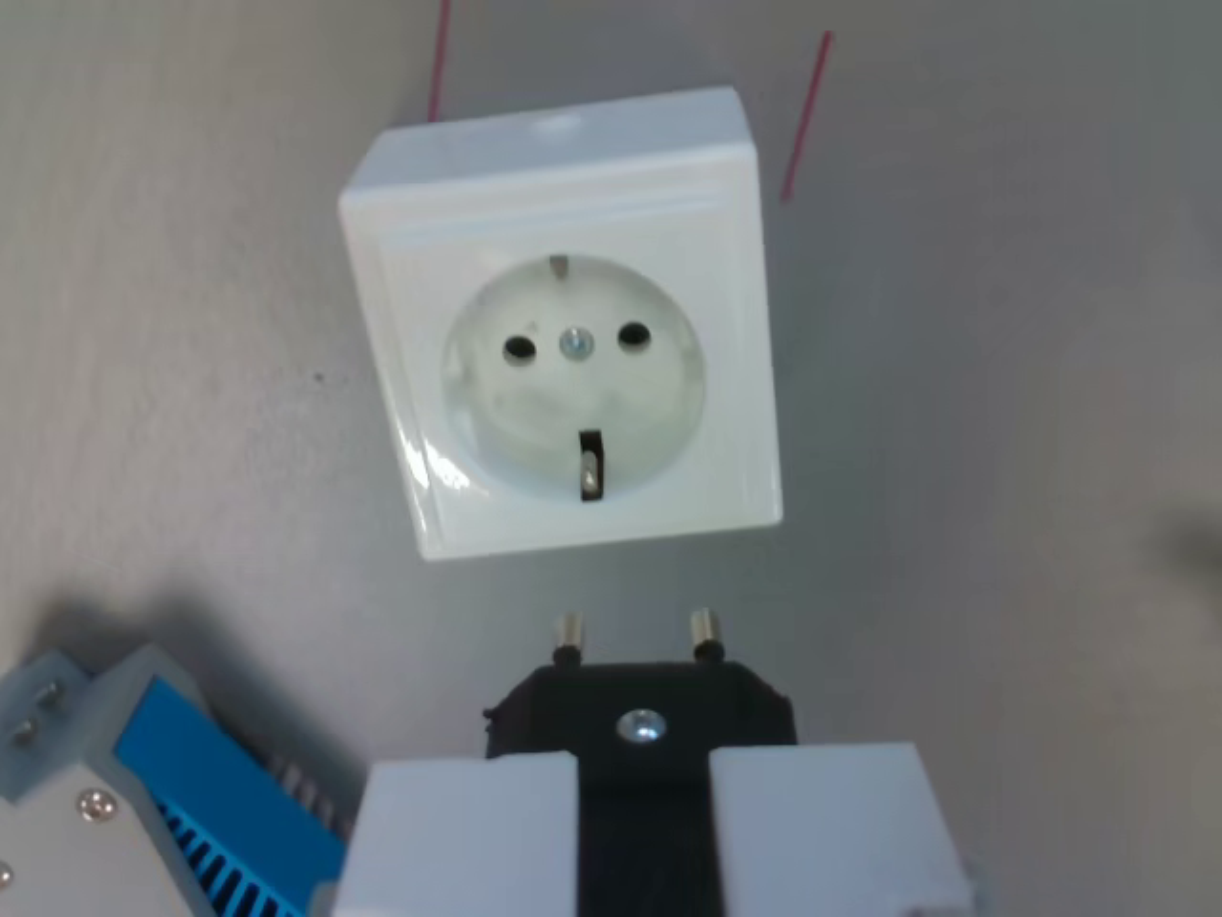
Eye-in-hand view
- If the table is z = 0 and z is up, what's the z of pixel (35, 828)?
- about 4.1 cm
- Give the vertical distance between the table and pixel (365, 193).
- about 4.6 cm
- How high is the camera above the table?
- about 21.1 cm
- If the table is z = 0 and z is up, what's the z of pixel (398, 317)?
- about 5.1 cm
